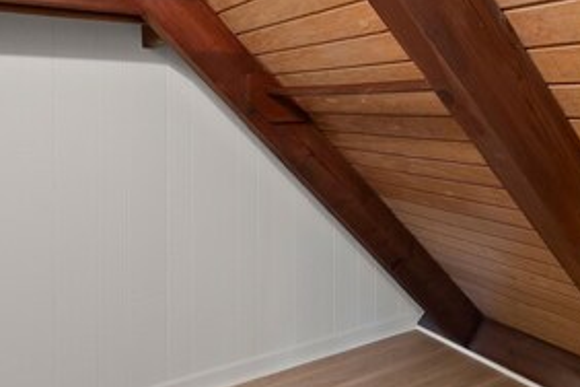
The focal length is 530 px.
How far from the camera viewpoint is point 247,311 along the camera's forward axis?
2.32m

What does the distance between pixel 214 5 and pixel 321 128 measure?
637 mm

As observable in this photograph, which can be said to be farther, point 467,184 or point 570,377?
point 570,377

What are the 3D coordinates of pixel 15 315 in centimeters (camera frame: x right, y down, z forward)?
(-83, 35, 194)

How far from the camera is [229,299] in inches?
89.4

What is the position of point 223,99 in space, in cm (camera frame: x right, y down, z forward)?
(-23, -37, 204)

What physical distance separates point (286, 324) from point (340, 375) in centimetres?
30

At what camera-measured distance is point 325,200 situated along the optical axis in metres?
2.26

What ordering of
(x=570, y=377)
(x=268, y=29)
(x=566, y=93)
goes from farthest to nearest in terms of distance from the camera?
(x=570, y=377), (x=268, y=29), (x=566, y=93)

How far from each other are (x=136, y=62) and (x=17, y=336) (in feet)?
3.10

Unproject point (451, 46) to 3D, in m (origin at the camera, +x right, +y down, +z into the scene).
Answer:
(0.32, -0.29, 0.96)

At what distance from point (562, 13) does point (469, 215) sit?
106 cm

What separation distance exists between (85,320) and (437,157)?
4.30 feet

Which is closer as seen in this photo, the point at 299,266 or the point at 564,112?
the point at 564,112

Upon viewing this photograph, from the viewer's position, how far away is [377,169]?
208 cm

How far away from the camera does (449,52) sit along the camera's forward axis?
963 mm

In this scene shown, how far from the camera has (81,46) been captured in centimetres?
185

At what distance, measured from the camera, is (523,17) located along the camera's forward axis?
3.19 ft

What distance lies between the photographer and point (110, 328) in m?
2.08

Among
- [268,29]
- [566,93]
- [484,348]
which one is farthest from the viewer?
[484,348]

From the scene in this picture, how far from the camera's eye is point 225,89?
1.88 meters

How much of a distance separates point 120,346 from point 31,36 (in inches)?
43.3
